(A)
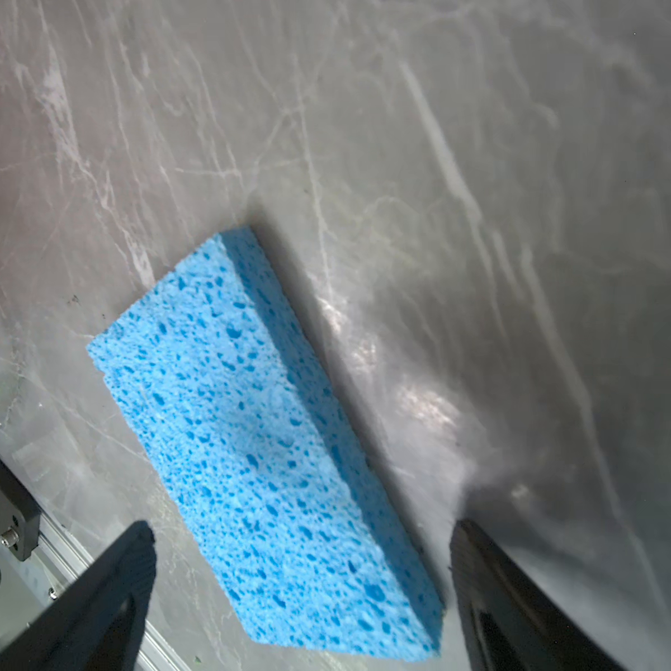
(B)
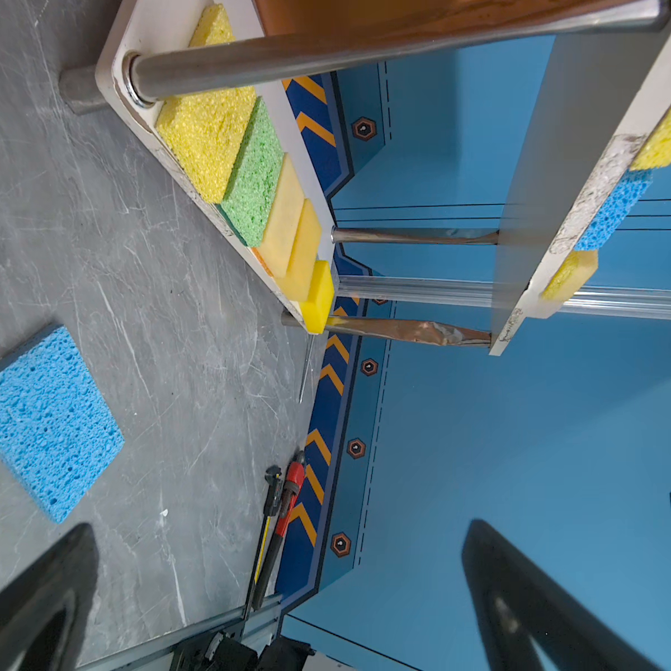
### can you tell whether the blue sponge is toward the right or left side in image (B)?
Left

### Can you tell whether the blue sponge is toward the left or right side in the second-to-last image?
Left

